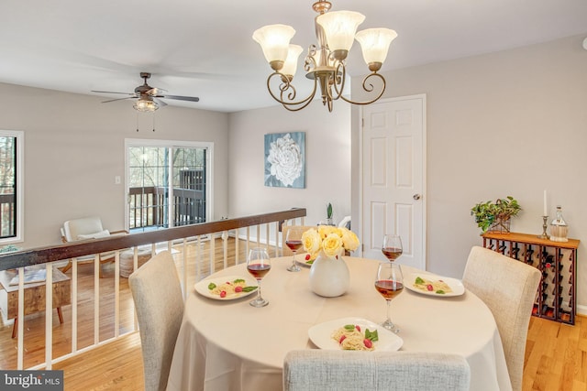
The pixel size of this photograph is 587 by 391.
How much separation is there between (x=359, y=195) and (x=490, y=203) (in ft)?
4.43

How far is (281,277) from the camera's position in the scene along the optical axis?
1690 mm

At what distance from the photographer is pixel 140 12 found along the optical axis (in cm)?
244

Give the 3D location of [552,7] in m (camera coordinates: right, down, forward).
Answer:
(1.78, -1.29, 2.38)

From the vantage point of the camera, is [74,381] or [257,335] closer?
[257,335]

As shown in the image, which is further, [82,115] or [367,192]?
[82,115]

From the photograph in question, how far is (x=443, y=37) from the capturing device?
2883mm

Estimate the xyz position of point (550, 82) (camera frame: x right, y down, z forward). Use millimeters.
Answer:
(2238, -981, 3000)

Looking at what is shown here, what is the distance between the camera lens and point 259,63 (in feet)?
12.0

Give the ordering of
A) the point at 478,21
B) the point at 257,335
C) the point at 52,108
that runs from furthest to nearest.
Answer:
the point at 52,108 > the point at 478,21 > the point at 257,335

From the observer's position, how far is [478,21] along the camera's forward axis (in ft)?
8.48

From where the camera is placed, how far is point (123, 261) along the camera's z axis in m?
4.77

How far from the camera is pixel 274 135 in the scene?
6.13m

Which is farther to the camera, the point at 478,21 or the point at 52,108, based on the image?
the point at 52,108

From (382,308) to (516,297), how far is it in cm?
56

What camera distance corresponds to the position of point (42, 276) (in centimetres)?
329

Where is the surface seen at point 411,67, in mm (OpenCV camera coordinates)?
(1262, -1375, 3693)

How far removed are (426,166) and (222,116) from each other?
14.8 feet

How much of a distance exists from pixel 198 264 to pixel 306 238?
1.66 metres

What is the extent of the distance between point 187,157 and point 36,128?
2.40 m

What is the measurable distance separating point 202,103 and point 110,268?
9.84 ft

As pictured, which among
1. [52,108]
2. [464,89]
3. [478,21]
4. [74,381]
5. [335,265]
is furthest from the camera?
[52,108]

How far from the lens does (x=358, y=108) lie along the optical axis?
4.06 meters
